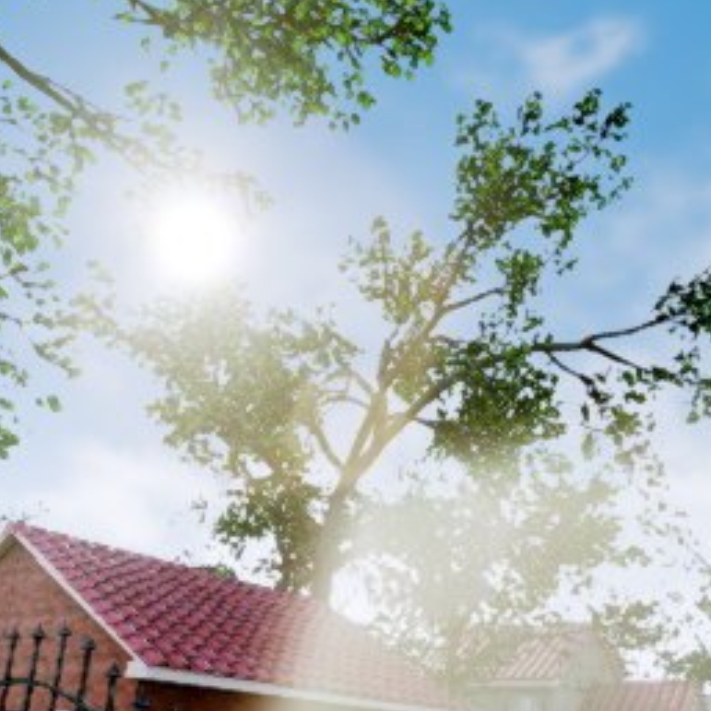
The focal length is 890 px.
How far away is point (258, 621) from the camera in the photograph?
20932 mm

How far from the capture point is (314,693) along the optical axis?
59.7 ft

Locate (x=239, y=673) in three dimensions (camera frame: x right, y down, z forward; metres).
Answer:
(-2.29, 6.42, 16.90)

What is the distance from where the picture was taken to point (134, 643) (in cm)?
1589

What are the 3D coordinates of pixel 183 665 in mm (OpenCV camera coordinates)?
(-3141, 5809, 15736)

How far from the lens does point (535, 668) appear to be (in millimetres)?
39469

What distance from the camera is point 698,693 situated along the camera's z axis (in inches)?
1486

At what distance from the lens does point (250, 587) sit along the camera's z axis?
24242 mm

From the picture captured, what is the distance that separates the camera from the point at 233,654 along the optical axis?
17.9 meters

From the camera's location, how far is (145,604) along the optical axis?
18119 mm

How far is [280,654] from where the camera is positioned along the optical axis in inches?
758

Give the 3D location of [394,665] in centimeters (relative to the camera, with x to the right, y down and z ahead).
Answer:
(108, 854, 2300)
